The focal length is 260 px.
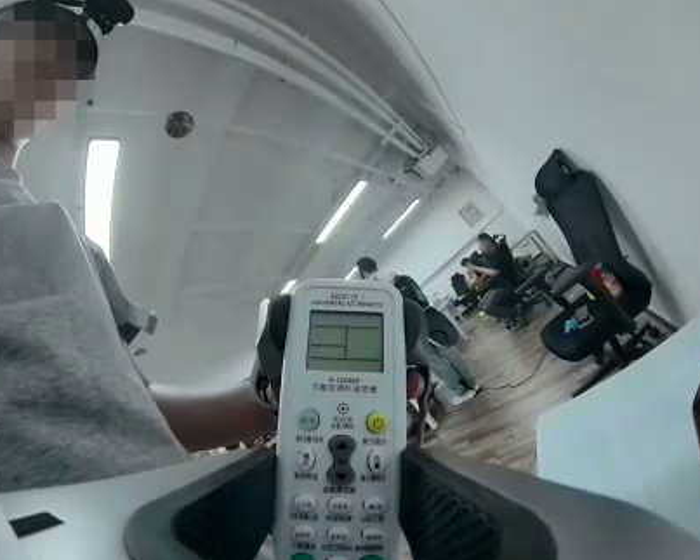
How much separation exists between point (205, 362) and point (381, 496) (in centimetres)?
536.5

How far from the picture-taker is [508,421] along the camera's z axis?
1.484 meters

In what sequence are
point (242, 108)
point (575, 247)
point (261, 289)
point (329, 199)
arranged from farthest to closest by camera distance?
1. point (261, 289)
2. point (329, 199)
3. point (242, 108)
4. point (575, 247)

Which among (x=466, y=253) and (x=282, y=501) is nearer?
(x=282, y=501)

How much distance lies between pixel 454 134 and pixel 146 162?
349.1cm

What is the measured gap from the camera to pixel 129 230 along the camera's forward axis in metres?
2.682

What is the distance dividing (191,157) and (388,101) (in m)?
2.413

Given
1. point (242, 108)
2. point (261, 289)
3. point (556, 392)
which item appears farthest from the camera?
point (261, 289)

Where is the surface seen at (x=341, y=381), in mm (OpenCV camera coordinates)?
(-3, 38, 93)

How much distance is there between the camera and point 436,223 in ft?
16.899

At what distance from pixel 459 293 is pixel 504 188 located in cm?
230.3

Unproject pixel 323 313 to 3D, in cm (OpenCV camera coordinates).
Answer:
(-1.0, 1.3, 10.3)

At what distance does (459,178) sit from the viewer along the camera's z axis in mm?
4955

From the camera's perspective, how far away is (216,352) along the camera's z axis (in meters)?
4.634

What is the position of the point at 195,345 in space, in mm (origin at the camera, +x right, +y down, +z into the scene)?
(-2955, 1167, 4459)

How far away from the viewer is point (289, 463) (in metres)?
0.078

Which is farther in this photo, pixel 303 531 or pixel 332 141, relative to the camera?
pixel 332 141

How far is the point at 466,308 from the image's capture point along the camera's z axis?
481.7 centimetres

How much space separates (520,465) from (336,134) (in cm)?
397.7

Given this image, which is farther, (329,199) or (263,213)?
(329,199)

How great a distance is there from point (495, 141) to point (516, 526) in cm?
243.5

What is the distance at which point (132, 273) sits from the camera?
3.098m

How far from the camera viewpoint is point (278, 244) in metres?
4.695
